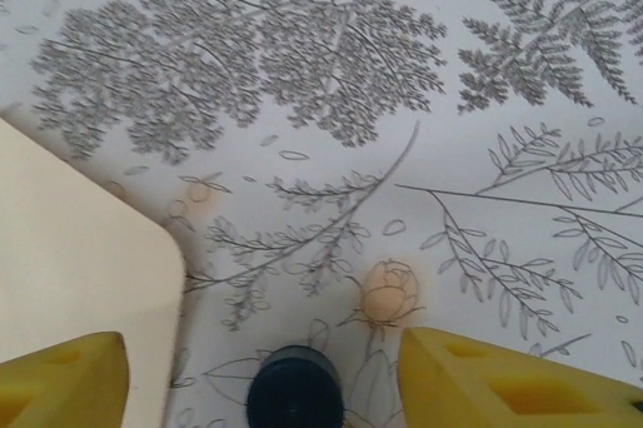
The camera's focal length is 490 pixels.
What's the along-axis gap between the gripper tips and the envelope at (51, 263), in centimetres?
6.2
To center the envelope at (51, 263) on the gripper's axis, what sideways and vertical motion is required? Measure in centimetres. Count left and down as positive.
[+6.8, +2.3]
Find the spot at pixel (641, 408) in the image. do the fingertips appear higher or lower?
higher
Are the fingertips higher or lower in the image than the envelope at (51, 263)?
lower
